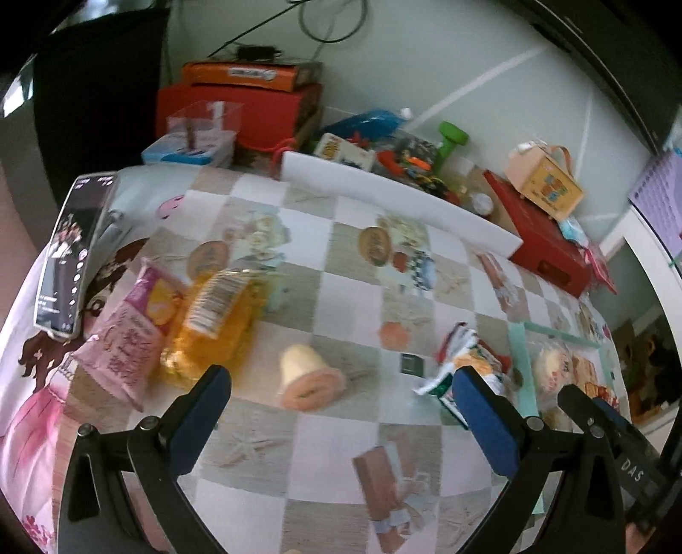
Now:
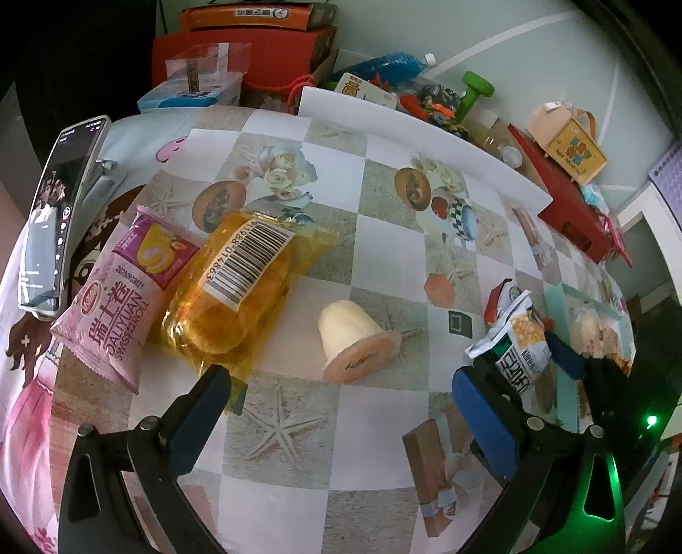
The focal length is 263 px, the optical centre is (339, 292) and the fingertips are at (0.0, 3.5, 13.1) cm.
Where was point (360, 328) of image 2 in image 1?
[310, 365]
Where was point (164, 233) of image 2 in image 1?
[167, 289]
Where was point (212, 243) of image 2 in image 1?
[196, 290]
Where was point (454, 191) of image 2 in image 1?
[415, 245]
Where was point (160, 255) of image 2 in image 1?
[164, 310]
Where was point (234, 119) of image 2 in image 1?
[223, 183]
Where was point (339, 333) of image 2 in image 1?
[291, 369]
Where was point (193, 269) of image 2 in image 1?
[182, 312]
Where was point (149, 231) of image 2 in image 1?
[155, 287]
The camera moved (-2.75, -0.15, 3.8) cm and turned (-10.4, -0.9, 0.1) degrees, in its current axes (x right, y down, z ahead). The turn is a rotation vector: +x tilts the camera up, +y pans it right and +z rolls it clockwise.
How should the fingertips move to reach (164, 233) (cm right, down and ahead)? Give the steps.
In image 1: (167, 289)
Lens distortion: too large to triangulate
Depth by eye ≈ 12.4 cm
Right of the camera ≈ -10.1 cm
Down from the camera ≈ -3.4 cm
Offset = (right, down, depth) − fingertips = (-10.1, -3.4, 12.4) − (0.0, 3.5, 13.1) = (-10.1, -6.9, -0.7) cm
If I closed now, would that point be between the fingertips? no
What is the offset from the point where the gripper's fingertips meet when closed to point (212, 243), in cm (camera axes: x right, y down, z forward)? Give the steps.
In image 1: (196, 290)
Lens distortion: too large to triangulate
Depth by eye ≈ 11.5 cm
Right of the camera ≈ -6.2 cm
Down from the camera ≈ -2.4 cm
Offset = (right, down, depth) − fingertips = (-6.2, -2.4, 11.5) − (0.0, 3.5, 13.1) = (-6.2, -5.9, -1.6) cm
If I closed now, would that point be between the fingertips? no
